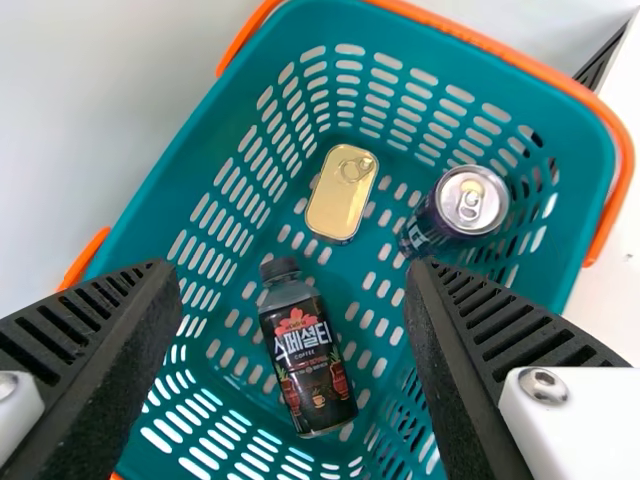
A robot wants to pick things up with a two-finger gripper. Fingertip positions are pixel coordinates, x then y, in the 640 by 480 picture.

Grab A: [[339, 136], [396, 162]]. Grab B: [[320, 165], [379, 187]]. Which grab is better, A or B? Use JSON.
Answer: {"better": "B", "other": "slips"}

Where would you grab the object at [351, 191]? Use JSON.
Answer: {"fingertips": [[308, 188], [374, 211]]}

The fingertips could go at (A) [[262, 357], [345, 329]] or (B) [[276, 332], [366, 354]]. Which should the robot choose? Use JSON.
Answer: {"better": "A", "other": "finger_hits_object"}

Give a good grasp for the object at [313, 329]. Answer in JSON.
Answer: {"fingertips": [[260, 355], [343, 324]]}

